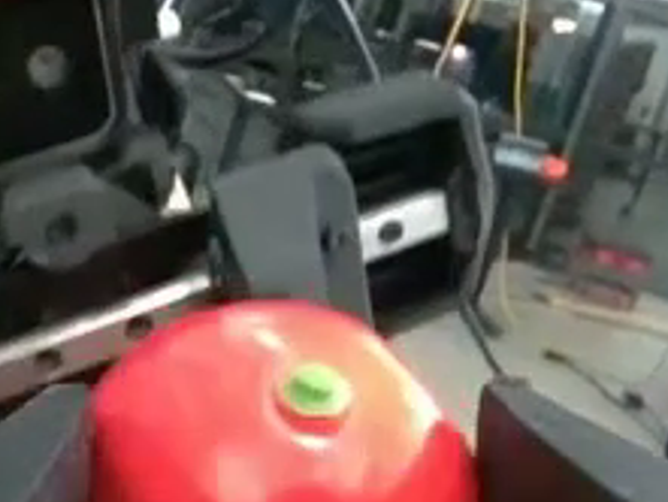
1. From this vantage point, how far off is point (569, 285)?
5.232 metres
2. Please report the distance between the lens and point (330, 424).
0.099 metres
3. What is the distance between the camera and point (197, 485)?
0.096 metres
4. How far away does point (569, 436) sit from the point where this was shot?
0.092 metres
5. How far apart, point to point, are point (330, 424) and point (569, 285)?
5.270 metres
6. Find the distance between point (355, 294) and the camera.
0.181 metres
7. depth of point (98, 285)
0.196 metres
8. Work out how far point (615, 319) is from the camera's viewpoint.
5.106 metres
